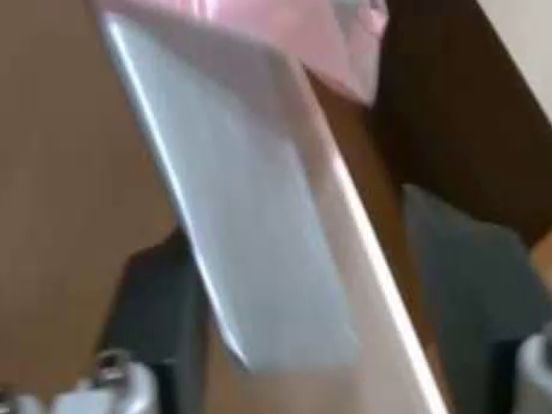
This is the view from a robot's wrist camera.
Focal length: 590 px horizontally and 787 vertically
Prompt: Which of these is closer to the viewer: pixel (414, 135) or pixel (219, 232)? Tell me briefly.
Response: Pixel (219, 232) is nearer.

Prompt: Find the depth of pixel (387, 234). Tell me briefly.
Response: Looks like 60.3 cm.

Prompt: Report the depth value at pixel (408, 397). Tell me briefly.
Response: The camera is 15.4 cm from pixel (408, 397).

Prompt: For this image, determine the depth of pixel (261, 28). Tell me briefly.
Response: Around 11.8 cm.

